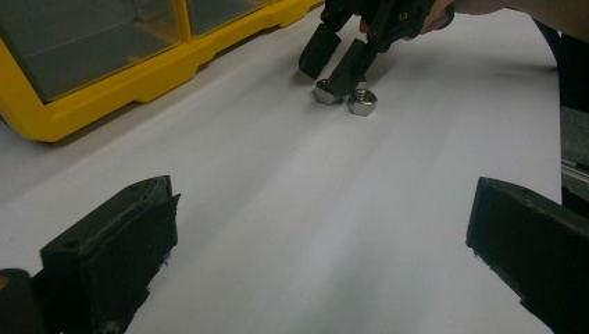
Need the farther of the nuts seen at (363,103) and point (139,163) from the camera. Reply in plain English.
From the camera's viewpoint, the farther of the nuts seen at (363,103) and point (139,163) is the nuts seen at (363,103).
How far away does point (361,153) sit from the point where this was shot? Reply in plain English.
From the look of it, point (361,153) is 22.1 cm from the camera.
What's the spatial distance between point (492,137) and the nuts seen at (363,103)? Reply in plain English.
A straight line from point (492,137) to the nuts seen at (363,103) would be 11.1 cm long.
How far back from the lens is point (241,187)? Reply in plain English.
The depth at point (241,187) is 19.2 cm.
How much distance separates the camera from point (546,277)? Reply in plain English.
The z-distance from the camera to point (546,277) is 6.7 cm.
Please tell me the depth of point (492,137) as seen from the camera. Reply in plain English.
Seen from the camera, point (492,137) lies at a depth of 24.7 cm.
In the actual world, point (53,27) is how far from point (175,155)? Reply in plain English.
In the real scene, point (53,27) and point (175,155) are separated by 9.9 cm, point to point.
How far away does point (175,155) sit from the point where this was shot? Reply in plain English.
Point (175,155) is at a depth of 20.5 cm.
